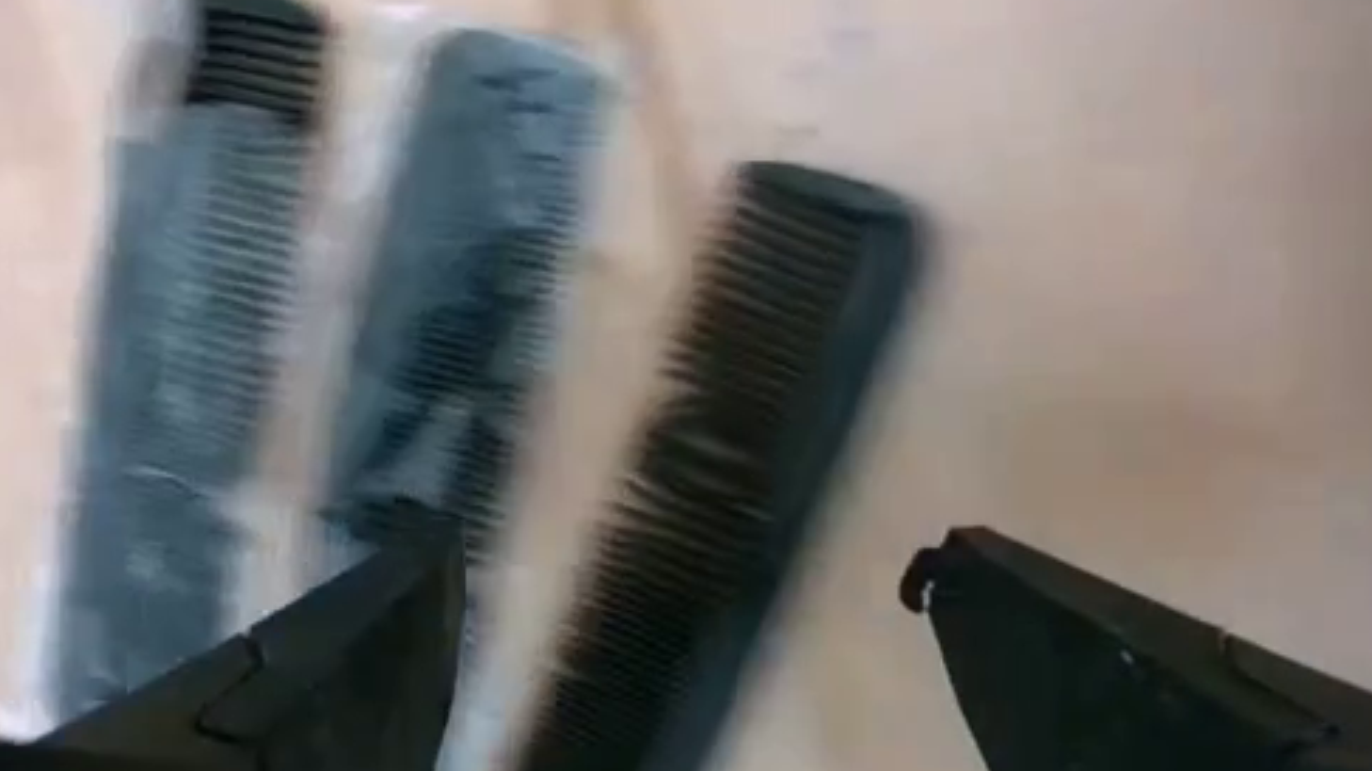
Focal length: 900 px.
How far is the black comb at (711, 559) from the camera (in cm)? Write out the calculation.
Physical span: about 3.1 cm
Edges: (611, 517), (780, 588)
Apparent span = sqrt((780 - 611)^2 + (588 - 517)^2) = 183 px
Distance = focal length * physical span / apparent span = 900 * 3.1 / 183 = 15.2 cm
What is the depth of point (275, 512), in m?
0.177
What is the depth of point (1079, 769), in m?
0.075
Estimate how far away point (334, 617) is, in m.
0.076
